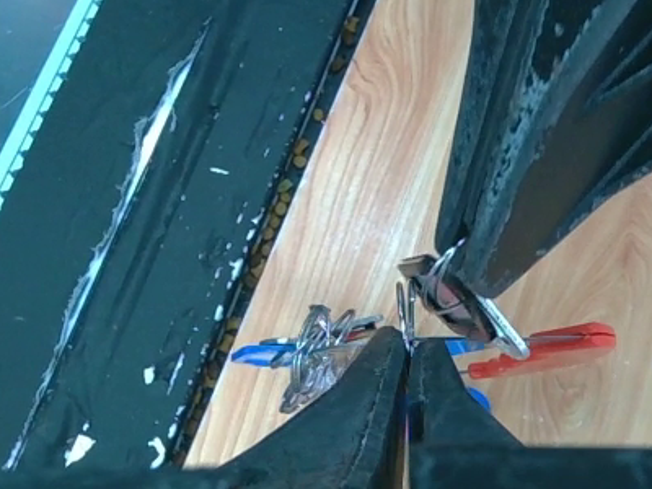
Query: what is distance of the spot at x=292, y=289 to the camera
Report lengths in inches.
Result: 13.8 in.
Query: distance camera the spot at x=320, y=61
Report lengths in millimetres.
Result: 378 mm.
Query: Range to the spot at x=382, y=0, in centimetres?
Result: 38.5 cm.
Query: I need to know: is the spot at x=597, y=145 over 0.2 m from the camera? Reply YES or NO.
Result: NO.
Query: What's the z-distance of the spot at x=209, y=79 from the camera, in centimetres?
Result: 37.6 cm.
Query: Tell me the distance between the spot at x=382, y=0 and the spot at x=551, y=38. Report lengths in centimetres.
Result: 31.4 cm.
